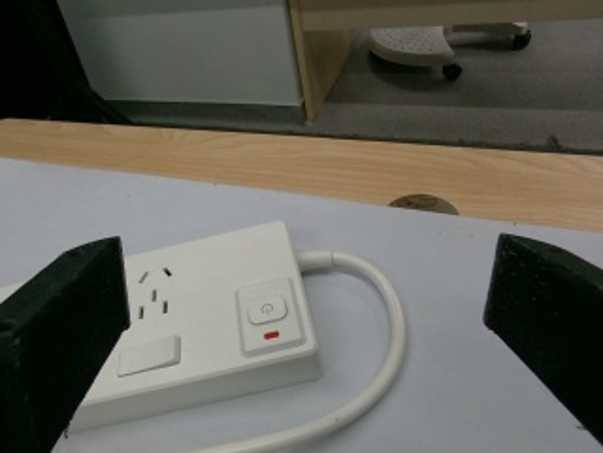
[request] Along the viewing direction, how far away is the point at 468,253 (centimeters)? Answer in a sentence.
[reply] I'd estimate 23.4 centimetres.
[request] Along the viewing direction, how far away is the point at 481,189 (centimeters)? Answer in a sentence.
[reply] I'd estimate 29.9 centimetres.
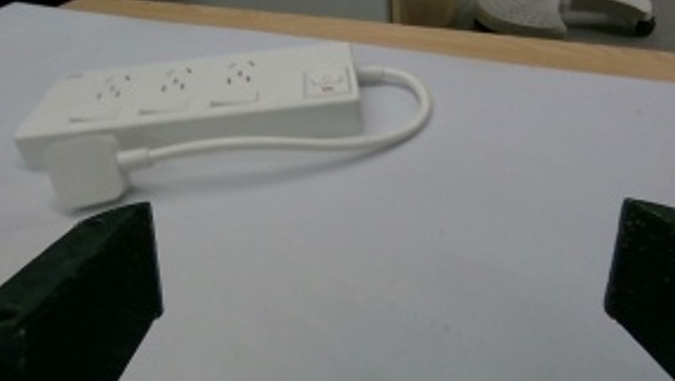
[request] Along the viewing direction, how far away is the point at 88,104 (centimeters)? Answer in a sentence.
[reply] I'd estimate 33.0 centimetres.
[request] Along the viewing direction, how far away is the point at 264,219 (centimeters)? Answer in a sentence.
[reply] I'd estimate 26.2 centimetres.
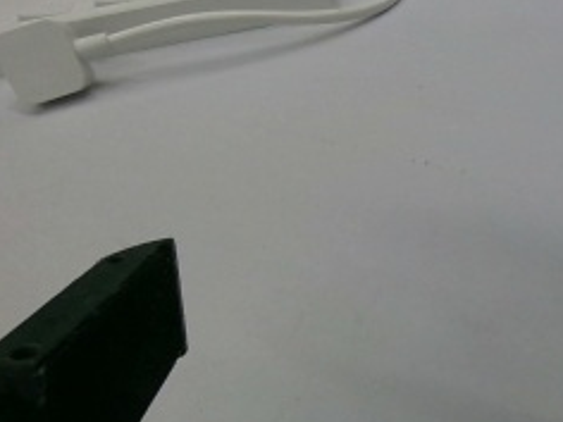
[request] Along the viewing direction, how far away is the point at 151,225 (centimeters)? Answer in a sentence.
[reply] I'd estimate 20.8 centimetres.
[request] Along the viewing direction, how far away is the point at 485,265 (centimeters)? Answer in a sentence.
[reply] I'd estimate 15.5 centimetres.
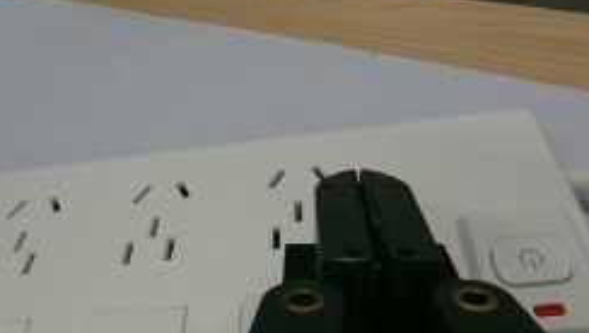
[request] Along the viewing direction, how far away is the point at 445,317 (centimeters)? Answer in a sentence.
[reply] I'd estimate 6.5 centimetres.
[request] Along the viewing direction, how far away is the point at 421,112 (centimeters)? Answer in a sentence.
[reply] I'd estimate 21.3 centimetres.
